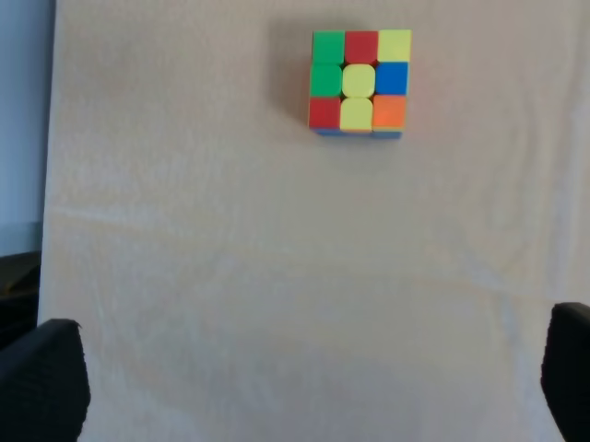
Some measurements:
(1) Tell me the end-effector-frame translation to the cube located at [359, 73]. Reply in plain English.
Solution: For the tool tip to get to the cube located at [359, 73], move it 1.4 in right, 0.9 in up and 9.0 in forward.
